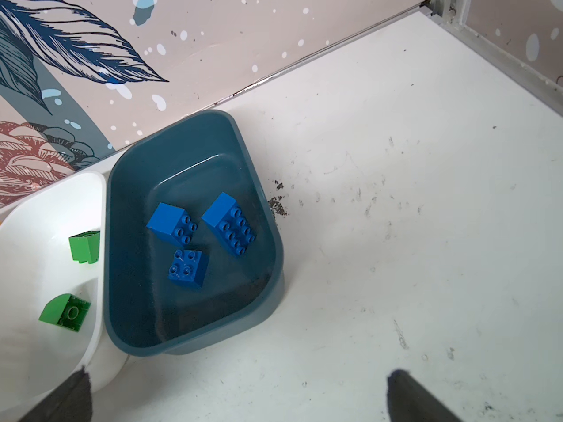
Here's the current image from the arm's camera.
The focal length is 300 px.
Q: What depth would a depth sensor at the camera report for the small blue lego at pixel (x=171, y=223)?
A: About 13 inches.
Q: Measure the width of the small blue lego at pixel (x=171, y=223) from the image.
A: About 2 inches.
